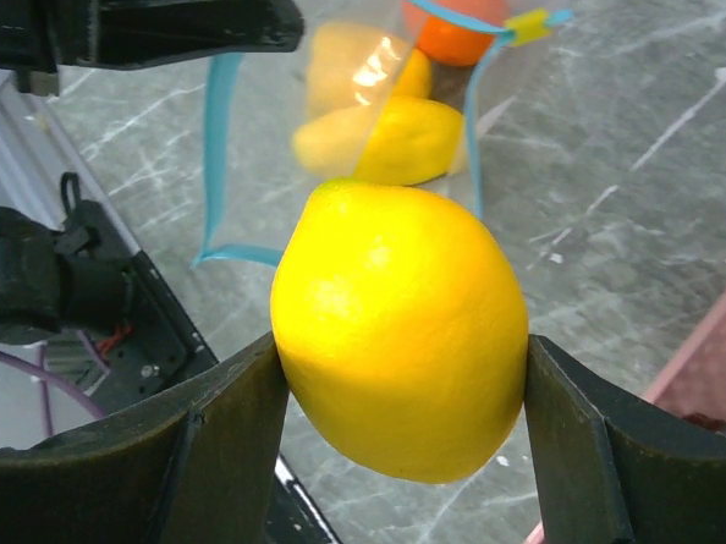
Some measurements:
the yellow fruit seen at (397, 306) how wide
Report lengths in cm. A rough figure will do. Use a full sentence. The width of the yellow fruit seen at (397, 306) is 6 centimeters.
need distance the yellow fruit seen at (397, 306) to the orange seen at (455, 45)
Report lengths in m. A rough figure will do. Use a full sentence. From the yellow fruit seen at (397, 306) to the orange seen at (455, 45) it is 0.30 meters.
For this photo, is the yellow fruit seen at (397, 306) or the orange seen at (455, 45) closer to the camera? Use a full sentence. For the yellow fruit seen at (397, 306) versus the orange seen at (455, 45), closer to the camera is the yellow fruit.
